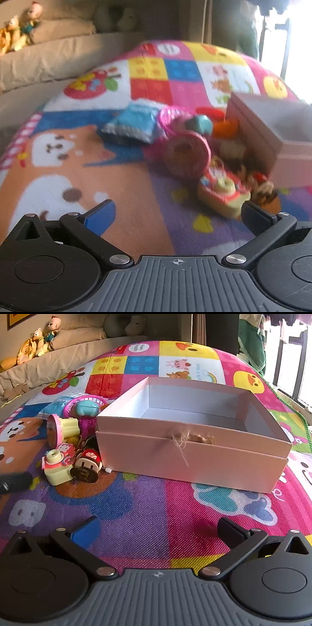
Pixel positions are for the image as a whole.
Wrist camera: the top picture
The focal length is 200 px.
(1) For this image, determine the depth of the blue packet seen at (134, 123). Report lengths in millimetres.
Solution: ~277mm
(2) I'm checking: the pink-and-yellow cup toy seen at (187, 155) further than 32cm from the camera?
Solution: No
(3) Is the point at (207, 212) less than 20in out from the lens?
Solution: Yes
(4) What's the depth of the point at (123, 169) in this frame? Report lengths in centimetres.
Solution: ~24.6cm
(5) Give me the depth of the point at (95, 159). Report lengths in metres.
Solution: ~0.258m
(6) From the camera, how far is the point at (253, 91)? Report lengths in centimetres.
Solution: ~52.2cm
